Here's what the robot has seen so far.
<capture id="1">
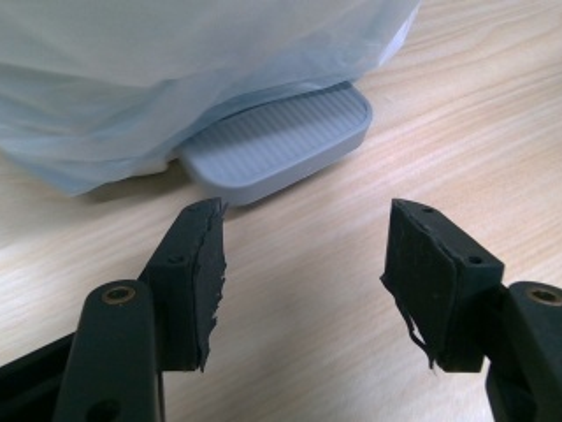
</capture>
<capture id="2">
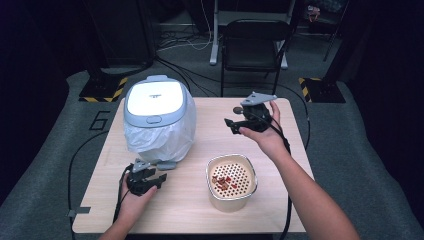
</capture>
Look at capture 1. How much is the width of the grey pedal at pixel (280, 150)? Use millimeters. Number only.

28

